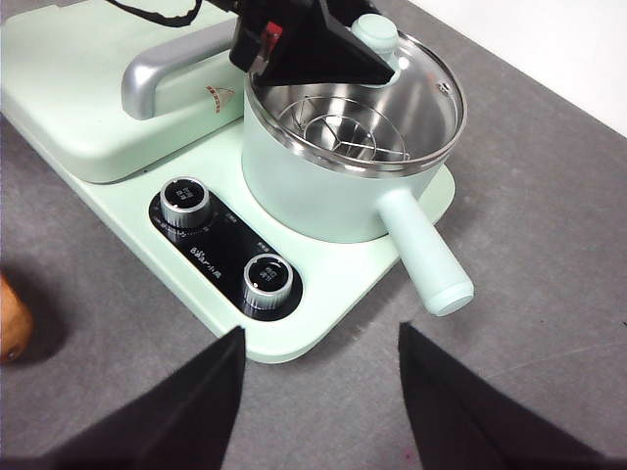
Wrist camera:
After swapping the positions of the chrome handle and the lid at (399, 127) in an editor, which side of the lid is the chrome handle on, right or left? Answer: Right.
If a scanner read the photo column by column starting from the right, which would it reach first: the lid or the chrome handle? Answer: The lid.
